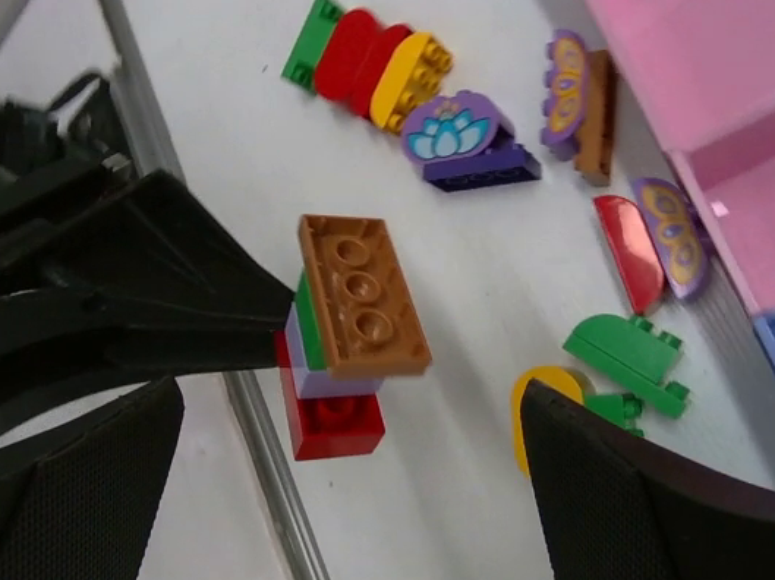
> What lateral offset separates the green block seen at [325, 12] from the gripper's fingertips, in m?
Relative to the jaws, the side-to-side position of the green block seen at [325, 12] is 0.030 meters to the left.
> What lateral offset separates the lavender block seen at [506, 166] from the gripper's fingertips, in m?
Relative to the jaws, the side-to-side position of the lavender block seen at [506, 166] is 0.079 meters to the right.
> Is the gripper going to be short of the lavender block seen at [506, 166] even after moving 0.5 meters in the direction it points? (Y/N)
N.
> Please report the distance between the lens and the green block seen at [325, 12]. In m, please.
The z-distance from the camera to the green block seen at [325, 12] is 0.399 meters.
